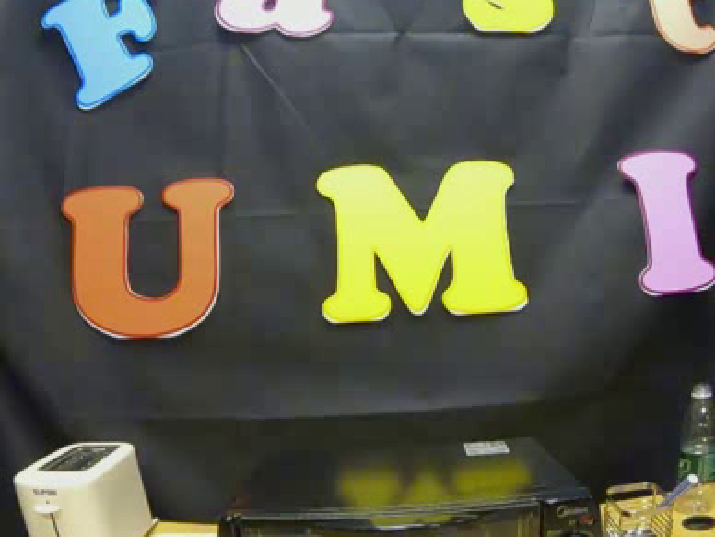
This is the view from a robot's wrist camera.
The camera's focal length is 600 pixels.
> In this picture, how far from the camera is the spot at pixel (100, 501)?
about 652 mm
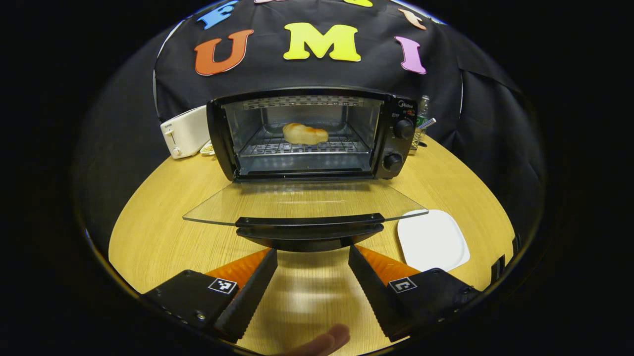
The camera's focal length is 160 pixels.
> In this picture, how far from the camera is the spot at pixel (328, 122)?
about 436 mm
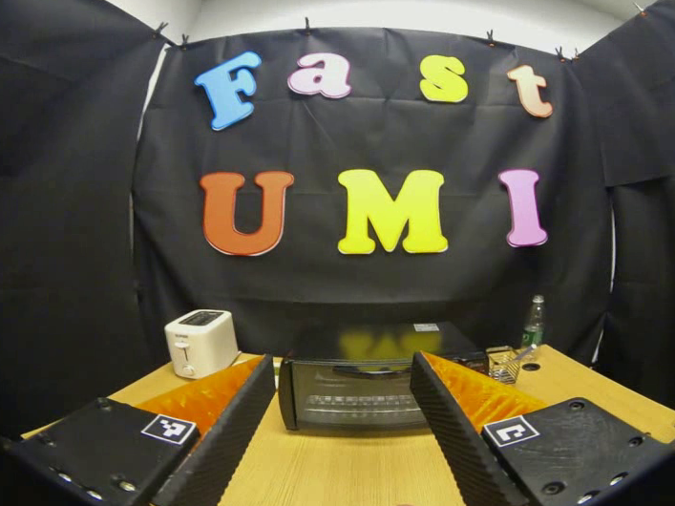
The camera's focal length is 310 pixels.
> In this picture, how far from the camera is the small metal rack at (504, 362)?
about 576 mm
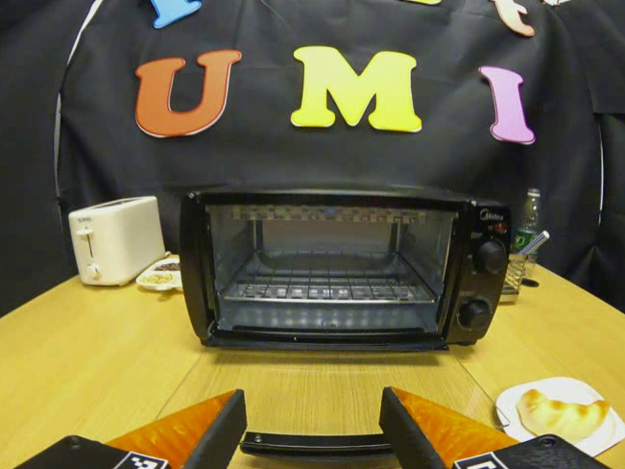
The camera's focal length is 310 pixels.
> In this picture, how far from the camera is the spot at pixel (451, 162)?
about 744 mm
